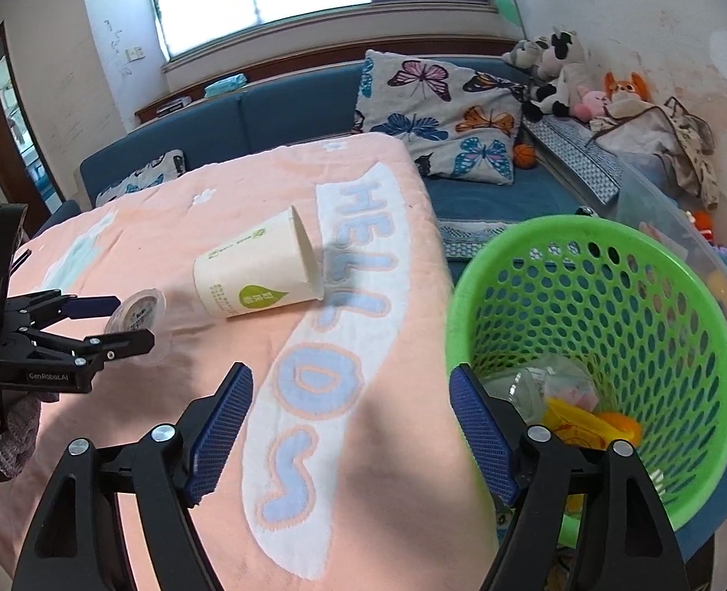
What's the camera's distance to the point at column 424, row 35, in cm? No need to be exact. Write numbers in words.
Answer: One hundred twenty-two centimetres
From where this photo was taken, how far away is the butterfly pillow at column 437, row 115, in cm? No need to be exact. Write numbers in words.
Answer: Ninety-two centimetres
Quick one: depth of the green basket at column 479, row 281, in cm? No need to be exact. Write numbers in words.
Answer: Twenty-one centimetres
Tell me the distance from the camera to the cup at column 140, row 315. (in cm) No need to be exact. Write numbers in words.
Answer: Twenty-one centimetres
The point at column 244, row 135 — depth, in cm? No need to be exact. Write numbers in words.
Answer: One hundred ten centimetres
